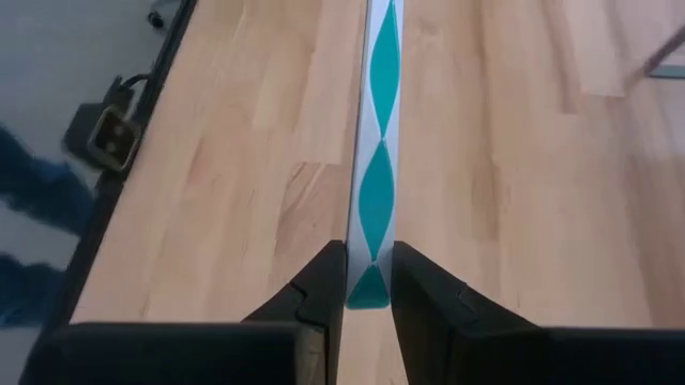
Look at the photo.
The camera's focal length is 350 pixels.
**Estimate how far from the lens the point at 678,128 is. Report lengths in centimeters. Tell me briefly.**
The distance between the lens and the point at 678,128 is 32.8 centimeters.

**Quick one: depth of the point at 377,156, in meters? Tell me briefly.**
The depth of the point at 377,156 is 0.097 meters.

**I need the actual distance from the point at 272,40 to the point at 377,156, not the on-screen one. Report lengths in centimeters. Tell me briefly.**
The estimated distance from the point at 377,156 to the point at 272,40 is 34.3 centimeters.

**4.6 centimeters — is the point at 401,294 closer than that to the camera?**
no

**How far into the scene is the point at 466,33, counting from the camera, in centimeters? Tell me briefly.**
In camera coordinates, the point at 466,33 has a depth of 38.3 centimeters.

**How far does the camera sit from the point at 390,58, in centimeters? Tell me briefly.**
The distance between the lens and the point at 390,58 is 9.7 centimeters.

